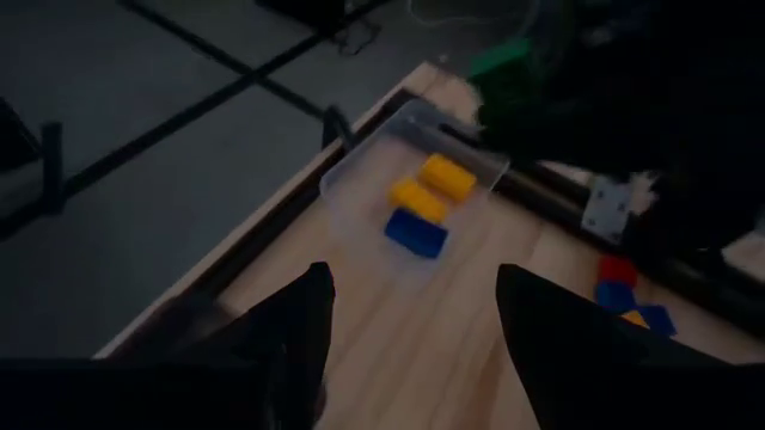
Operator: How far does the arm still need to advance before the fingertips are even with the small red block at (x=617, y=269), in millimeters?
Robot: 299 millimeters
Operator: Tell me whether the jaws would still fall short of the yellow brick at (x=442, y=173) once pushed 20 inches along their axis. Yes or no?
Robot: No
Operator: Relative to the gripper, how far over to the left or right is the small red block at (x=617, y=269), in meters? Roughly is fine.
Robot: 0.26 meters right
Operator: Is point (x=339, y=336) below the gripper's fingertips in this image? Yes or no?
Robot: Yes
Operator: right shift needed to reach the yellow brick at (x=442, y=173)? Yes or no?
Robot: Yes
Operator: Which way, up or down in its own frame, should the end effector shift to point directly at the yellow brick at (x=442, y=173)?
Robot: Down
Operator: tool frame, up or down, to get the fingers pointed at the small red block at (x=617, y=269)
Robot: Down
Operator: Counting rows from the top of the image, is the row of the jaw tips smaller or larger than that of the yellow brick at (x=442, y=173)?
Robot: Larger
